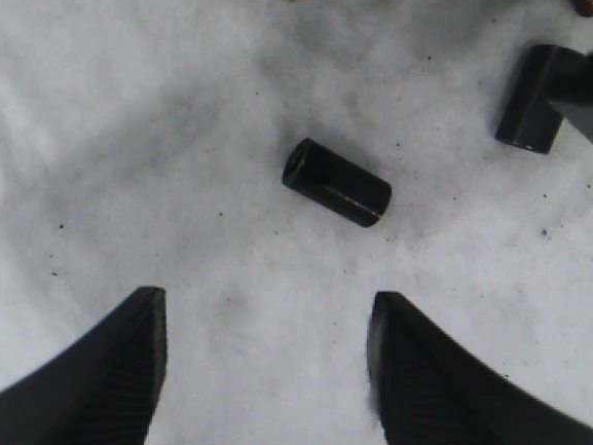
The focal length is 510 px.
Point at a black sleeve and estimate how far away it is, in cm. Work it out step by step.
Location: (335, 183)
Edge pixels: (289, 158), (385, 209)
Size in pixels = √((385 - 289)² + (209 - 158)²) = 109 px
True size ≈ 3.5 cm
Distance = focal length · true size / size in pixels = 510 · 3.5 / 109 = 16.4 cm
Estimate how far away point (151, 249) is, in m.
0.173
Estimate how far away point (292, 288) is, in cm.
18.4
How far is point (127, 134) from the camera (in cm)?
16.3
